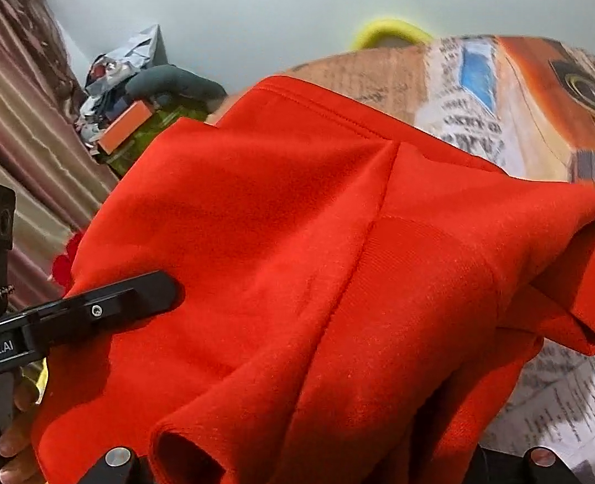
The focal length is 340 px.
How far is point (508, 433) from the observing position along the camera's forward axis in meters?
0.146

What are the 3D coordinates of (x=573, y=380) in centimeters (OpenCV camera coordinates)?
(17.0, 8.1, 14.5)

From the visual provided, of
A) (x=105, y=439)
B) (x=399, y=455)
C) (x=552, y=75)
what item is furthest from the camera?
(x=552, y=75)

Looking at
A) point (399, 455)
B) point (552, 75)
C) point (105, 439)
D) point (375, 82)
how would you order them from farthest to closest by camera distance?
point (375, 82) > point (552, 75) > point (105, 439) > point (399, 455)

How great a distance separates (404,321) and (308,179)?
9.8 cm

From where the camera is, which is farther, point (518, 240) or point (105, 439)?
point (105, 439)

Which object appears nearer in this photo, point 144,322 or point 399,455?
point 399,455

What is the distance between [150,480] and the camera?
2.42 inches

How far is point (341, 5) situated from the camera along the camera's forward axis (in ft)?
3.503

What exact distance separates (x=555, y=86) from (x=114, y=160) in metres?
1.809

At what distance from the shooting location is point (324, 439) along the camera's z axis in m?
0.059

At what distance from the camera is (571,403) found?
13.7 cm

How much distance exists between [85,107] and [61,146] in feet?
0.887

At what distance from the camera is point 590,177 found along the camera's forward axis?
0.268 meters

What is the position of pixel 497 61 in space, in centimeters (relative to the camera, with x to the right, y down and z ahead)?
(27.9, -27.4, 38.1)

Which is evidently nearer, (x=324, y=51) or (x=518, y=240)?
(x=518, y=240)

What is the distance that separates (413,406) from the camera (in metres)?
0.062

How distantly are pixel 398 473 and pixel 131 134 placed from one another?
163.7 cm

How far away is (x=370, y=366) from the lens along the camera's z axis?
0.064 m

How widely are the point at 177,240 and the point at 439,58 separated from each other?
0.526 m

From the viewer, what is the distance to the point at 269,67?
4.651 ft

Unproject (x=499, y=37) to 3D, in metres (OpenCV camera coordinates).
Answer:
(0.337, -0.373, 0.440)

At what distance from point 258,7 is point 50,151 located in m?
1.277
